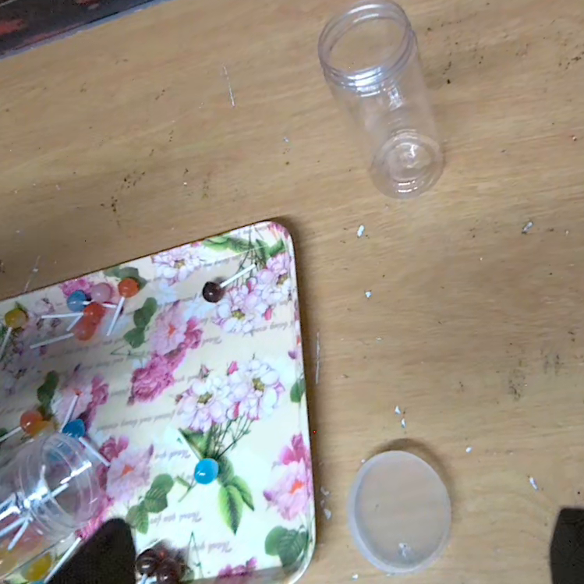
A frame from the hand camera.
(1) With the lid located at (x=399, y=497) as reference, answer right or left: where is the flowered tray located at (x=186, y=393) in the image?
Solution: left
(2) Is the lid less than 1.2 in wide from edge to edge? Reply YES or NO.
Solution: NO
